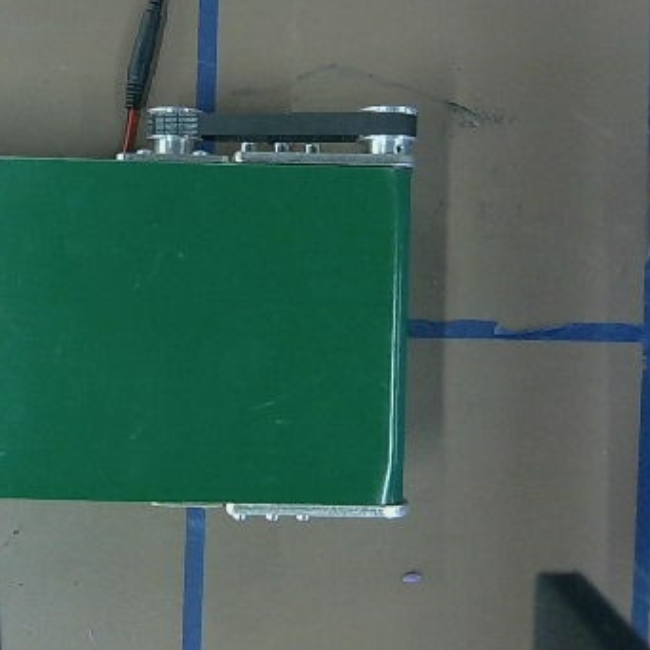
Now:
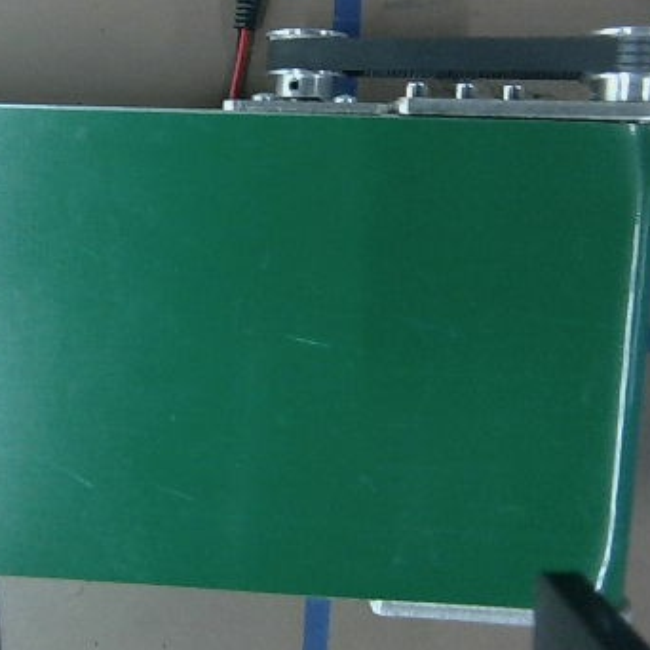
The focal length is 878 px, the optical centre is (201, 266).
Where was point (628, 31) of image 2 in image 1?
[384, 108]
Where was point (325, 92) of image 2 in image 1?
[188, 149]
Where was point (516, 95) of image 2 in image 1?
[313, 150]
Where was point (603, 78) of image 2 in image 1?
[369, 139]
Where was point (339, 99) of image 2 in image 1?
[196, 153]
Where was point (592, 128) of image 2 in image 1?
[361, 171]
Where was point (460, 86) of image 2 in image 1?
[277, 144]
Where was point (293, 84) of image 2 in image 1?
[167, 145]
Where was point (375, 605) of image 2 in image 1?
[230, 511]
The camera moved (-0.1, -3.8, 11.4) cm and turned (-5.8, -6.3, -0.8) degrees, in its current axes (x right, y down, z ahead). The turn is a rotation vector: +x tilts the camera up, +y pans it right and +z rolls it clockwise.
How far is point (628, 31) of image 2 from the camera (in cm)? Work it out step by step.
In image 1: (384, 108)
Lens distortion: small
With the camera's turn undone = (384, 108) rotated by (5.8, 6.3, 0.8) degrees = (496, 11)
Parallax in x = 496 − 628 = -132 px
Pixels from centre = 496 − 201 = 295 px
Depth = (focal length × move right − pixels from centre × move ahead) ÷ parallax = (878 × (-0.1) − 295 × 11.4) ÷ (-132) = (-87.8 − 3363) ÷ (-132) = -3450.8 ÷ (-132) = 26.1 cm
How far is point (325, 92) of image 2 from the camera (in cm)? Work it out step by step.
In image 1: (188, 149)
Lens distortion: small
With the camera's turn undone = (188, 149) rotated by (5.8, 6.3, 0.8) degrees = (288, 57)
Parallax in x = 288 − 325 = -37 px
Pixels from centre = 288 − 201 = 87 px
Depth = (focal length × move right − pixels from centre × move ahead) ÷ parallax = (878 × (-0.1) − 87 × 11.4) ÷ (-37) = (-87.8 − 991.8) ÷ (-37) = -1079.6 ÷ (-37) = 29.2 cm
